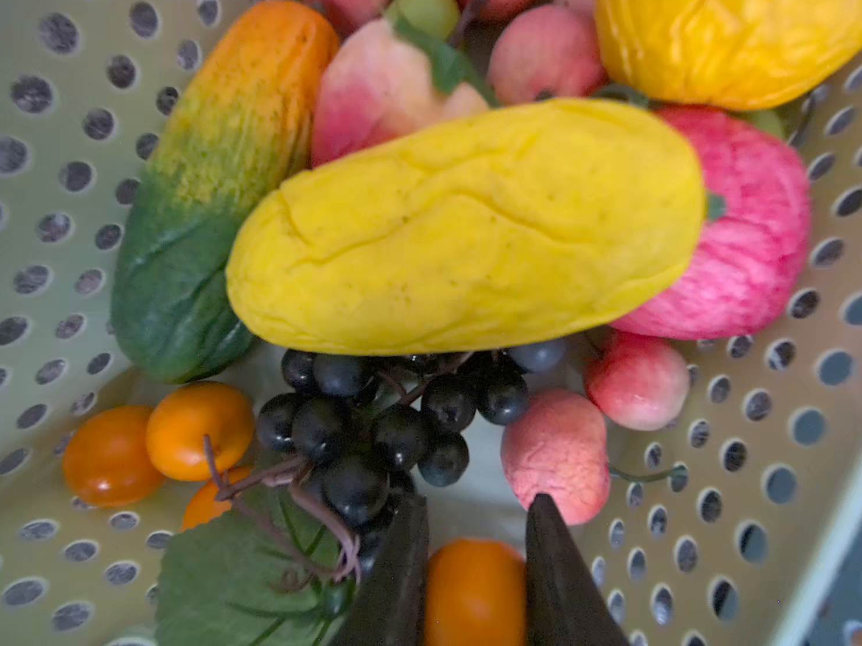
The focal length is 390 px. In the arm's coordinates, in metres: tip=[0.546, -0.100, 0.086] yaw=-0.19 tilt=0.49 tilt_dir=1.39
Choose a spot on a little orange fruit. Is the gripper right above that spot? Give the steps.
Little orange fruit: pixel (475, 588)
Where the gripper would land: (471, 523)
Offset right in the picture ≈ 0.001 m
Offset up in the picture ≈ 0.000 m
Picture right, in the arm's axes = (cos(yaw), sin(yaw)) = (cos(-0.19), sin(-0.19)) = (0.982, -0.189)
Picture up, in the arm's axes = (-sin(yaw), cos(yaw)) = (0.189, 0.982)
Move = offset right × picture right + offset up × picture up = 0.001 × (0.982, -0.189) + 0.000 × (0.189, 0.982) = (0.001, 0.000) m
New position = tip + move = (0.546, -0.100) + (0.001, 0.000) = (0.547, -0.100) m
Distance to move = √(0.001² + 0.000²) = 0.001 m
Lined up (within 0.02 m)? 0.001 < 0.02, so yes
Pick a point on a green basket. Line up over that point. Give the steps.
Green basket: pixel (11, 219)
Where the gripper would land: (471, 523)
Offset right in the picture ≈ -0.117 m
Offset up in the picture ≈ 0.069 m
Picture right, in the arm's axes = (cos(yaw), sin(yaw)) = (cos(-0.19), sin(-0.19)) = (0.982, -0.189)
Picture up, in the arm's axes = (-sin(yaw), cos(yaw)) = (0.189, 0.982)
Move = offset right × picture right + offset up × picture up = -0.117 × (0.982, -0.189) + 0.069 × (0.189, 0.982) = (-0.102, 0.090) m
New position = tip + move = (0.546, -0.100) + (-0.102, 0.090) = (0.444, -0.010) m
Distance to move = √((-0.102)² + 0.090²) = 0.136 m
Lined up before the move (within 0.02 m)? 0.136 ≥ 0.02, so no
